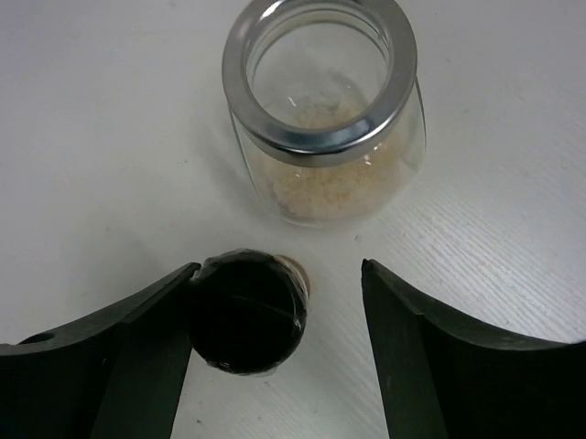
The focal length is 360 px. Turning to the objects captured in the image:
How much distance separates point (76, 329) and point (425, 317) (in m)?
0.080

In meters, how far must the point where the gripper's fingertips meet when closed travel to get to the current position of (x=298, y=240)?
0.073

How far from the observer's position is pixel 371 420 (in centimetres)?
20.5

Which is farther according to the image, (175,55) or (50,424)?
(175,55)

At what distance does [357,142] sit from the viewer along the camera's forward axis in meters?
0.122

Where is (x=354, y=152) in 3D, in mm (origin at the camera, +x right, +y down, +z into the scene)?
(21, -24, 126)

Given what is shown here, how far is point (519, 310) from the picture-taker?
0.662ft

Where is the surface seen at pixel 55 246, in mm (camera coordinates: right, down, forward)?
(-160, 16, 240)

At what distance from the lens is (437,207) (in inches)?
8.40

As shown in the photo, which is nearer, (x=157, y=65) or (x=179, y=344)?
(x=179, y=344)

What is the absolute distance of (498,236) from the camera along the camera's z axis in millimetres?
208

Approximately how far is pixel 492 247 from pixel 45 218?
28.6 cm

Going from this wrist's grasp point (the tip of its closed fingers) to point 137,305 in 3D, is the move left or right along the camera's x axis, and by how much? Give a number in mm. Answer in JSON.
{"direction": "left", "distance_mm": 37}

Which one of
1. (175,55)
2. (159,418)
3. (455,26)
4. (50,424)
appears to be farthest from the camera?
(175,55)

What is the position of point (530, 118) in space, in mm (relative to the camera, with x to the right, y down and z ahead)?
(140, -62, 213)

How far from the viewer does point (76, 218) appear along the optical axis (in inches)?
9.45

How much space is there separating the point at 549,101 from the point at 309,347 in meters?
0.204

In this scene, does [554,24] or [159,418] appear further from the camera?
[554,24]

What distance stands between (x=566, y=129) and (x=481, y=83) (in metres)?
0.055

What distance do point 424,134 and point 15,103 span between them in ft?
0.928

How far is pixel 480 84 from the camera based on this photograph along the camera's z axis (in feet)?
0.717

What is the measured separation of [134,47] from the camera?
0.819 ft

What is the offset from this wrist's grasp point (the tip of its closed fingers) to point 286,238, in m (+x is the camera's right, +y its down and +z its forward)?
(0.000, -0.009, 0.073)

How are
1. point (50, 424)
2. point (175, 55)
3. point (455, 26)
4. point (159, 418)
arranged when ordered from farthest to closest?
point (175, 55) > point (455, 26) > point (159, 418) > point (50, 424)

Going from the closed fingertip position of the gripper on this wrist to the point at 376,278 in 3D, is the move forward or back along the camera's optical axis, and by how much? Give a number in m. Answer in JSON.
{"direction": "back", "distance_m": 0.027}

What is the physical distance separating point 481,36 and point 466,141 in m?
0.068

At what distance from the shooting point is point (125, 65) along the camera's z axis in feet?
0.816
